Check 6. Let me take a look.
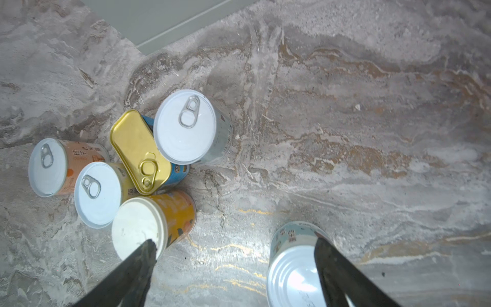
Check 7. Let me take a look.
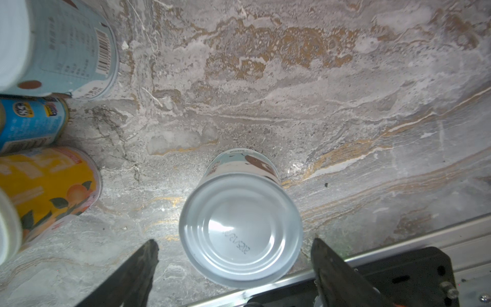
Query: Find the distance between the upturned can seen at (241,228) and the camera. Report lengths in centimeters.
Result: roughly 10.2cm
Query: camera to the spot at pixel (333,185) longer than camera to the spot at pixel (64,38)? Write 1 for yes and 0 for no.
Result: 1
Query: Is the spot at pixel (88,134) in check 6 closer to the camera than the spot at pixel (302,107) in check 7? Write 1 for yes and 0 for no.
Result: 0
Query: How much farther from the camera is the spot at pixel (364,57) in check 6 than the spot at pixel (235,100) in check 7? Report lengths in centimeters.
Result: 4.7cm
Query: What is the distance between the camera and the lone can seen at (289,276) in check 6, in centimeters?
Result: roughly 14.5cm
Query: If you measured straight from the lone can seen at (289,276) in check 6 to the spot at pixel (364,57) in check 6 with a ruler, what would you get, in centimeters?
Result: roughly 23.0cm
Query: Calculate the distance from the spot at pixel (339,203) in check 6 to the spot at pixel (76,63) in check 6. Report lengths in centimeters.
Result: roughly 48.3cm
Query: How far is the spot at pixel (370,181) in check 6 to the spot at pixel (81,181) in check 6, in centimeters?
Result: roughly 34.4cm
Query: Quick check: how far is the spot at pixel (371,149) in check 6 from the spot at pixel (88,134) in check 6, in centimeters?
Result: roughly 42.5cm
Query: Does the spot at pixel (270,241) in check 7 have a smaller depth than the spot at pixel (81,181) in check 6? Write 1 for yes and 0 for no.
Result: 1
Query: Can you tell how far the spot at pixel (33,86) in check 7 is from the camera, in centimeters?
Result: roughly 10.0cm
